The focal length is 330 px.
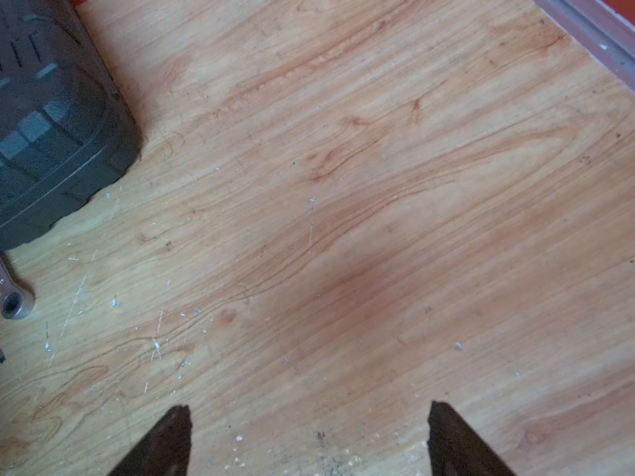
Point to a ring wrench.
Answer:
[11,291]

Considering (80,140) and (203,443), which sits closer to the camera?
(203,443)

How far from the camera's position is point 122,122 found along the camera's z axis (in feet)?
0.710

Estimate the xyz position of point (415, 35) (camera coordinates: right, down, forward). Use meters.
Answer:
(0.069, -0.132, 0.230)

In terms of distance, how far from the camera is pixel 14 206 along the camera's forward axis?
0.657 feet

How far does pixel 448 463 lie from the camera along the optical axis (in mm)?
91

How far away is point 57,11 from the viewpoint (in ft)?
0.739

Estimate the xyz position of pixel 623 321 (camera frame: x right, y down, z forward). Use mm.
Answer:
(144, 37, 157)

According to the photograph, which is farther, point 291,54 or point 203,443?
point 291,54

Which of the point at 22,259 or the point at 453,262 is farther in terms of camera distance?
the point at 22,259

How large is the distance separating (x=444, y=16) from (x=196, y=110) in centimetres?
19.0

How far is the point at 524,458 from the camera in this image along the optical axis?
148 millimetres

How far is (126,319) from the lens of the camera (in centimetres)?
20.5

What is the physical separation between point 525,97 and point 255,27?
0.665ft

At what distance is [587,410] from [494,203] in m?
0.099

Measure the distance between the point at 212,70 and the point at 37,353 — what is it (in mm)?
222

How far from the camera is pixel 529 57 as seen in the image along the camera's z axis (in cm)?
20.8

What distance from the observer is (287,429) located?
0.169m
